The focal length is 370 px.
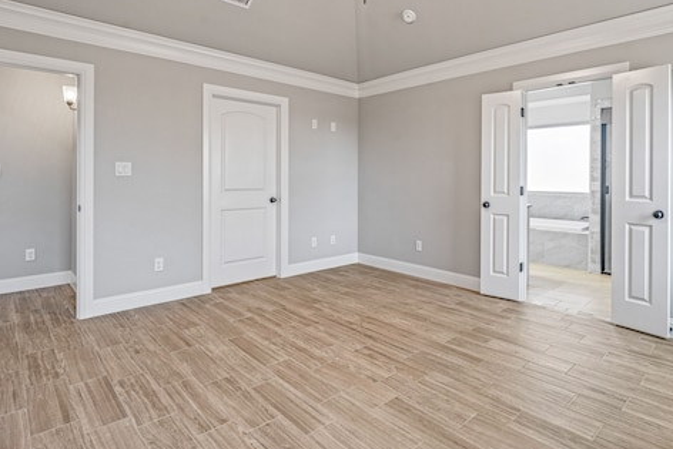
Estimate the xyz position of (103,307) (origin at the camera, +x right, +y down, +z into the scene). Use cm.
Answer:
(-211, 73, 370)

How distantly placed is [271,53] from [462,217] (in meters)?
2.94

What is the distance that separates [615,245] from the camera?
310 cm

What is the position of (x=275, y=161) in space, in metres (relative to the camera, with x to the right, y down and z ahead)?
(-0.76, -0.83, 4.83)

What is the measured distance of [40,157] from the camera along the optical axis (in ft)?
14.9

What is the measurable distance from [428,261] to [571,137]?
4045 mm

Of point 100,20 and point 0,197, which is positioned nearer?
point 100,20

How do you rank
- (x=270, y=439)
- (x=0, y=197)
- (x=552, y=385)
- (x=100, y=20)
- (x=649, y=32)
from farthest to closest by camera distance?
(x=0, y=197), (x=100, y=20), (x=649, y=32), (x=552, y=385), (x=270, y=439)

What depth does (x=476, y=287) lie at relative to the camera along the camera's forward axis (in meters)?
4.20

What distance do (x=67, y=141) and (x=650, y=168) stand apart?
6.04 meters

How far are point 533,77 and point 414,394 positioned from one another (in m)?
3.16

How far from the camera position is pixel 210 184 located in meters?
4.33

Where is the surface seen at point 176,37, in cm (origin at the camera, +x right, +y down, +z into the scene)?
(-159, -188, 374)

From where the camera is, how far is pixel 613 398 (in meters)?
2.13

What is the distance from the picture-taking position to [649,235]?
113 inches

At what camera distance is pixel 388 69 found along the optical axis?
4724 millimetres

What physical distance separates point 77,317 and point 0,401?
1319 millimetres

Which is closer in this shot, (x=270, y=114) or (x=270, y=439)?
(x=270, y=439)

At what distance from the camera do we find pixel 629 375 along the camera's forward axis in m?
2.37

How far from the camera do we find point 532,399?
215 centimetres

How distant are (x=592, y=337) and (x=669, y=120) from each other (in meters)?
1.81

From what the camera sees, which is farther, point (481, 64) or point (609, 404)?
point (481, 64)

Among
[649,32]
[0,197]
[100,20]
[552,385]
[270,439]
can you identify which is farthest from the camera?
[0,197]
